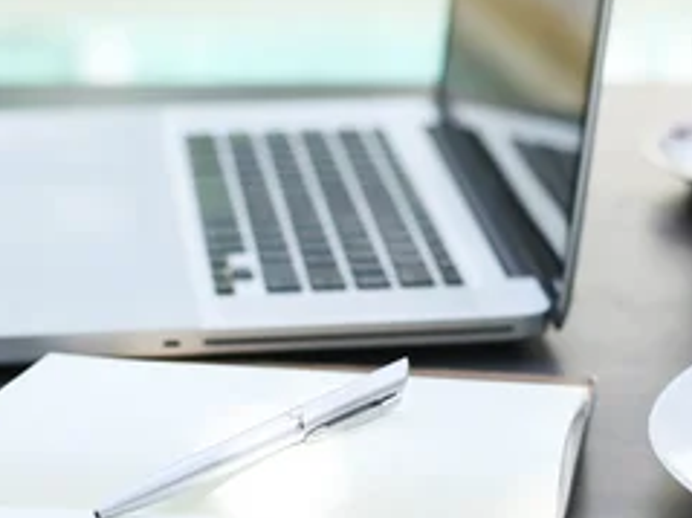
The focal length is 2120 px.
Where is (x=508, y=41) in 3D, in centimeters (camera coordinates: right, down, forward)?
(8, -11, 111)

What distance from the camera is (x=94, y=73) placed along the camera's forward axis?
4.26 metres

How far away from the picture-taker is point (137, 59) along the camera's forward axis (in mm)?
4375

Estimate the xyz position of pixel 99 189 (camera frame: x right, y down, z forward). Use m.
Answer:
(-0.13, -0.04, 1.12)

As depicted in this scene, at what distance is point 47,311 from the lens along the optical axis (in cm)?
91

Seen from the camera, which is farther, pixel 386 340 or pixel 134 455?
pixel 386 340

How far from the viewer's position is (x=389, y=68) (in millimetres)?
4195

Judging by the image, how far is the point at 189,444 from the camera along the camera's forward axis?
74 centimetres

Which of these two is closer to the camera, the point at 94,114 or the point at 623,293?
the point at 623,293

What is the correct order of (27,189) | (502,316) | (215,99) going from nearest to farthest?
(502,316)
(27,189)
(215,99)

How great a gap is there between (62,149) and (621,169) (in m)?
0.32

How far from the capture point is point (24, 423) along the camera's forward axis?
756 millimetres

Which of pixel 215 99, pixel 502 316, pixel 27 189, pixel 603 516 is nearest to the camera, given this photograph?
pixel 603 516

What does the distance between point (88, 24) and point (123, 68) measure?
453 millimetres

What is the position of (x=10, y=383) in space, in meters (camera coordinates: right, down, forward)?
(-0.13, 0.05, 0.82)

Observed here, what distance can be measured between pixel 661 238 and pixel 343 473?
39 centimetres

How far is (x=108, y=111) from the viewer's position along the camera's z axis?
131 cm

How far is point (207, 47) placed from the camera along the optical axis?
4428 mm

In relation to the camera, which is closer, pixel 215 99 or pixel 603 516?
pixel 603 516

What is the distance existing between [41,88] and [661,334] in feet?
2.11

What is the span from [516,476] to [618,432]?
0.36 ft

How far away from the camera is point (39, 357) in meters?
0.89

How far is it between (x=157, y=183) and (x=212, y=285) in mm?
197
